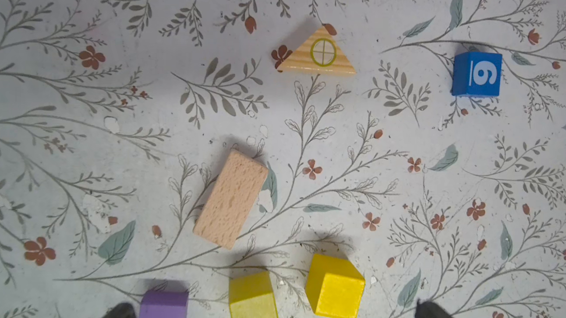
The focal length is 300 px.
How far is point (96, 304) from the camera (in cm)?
20.9
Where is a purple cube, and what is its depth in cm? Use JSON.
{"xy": [162, 317], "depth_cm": 20.1}
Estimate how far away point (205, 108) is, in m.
0.210
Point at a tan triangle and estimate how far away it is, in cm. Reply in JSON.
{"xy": [317, 58], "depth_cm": 20.4}
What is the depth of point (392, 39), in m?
0.226
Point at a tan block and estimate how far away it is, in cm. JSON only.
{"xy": [241, 177], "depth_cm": 20.3}
